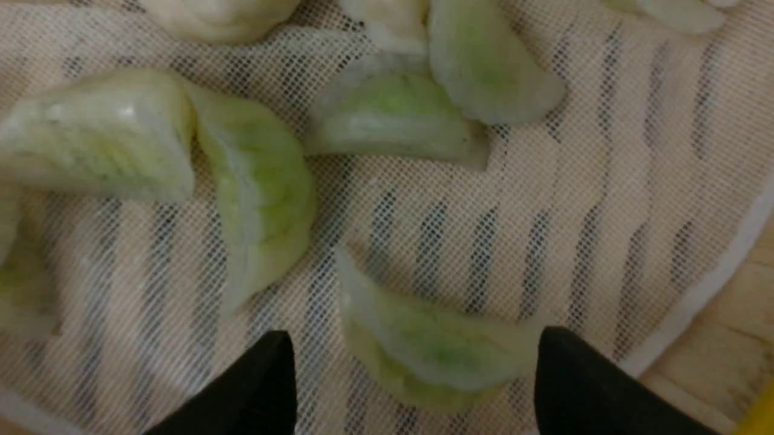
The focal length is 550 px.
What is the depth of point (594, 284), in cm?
15.3
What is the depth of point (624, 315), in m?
0.15
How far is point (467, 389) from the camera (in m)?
0.14
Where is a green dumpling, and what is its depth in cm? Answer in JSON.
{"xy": [430, 357], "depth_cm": 14.2}
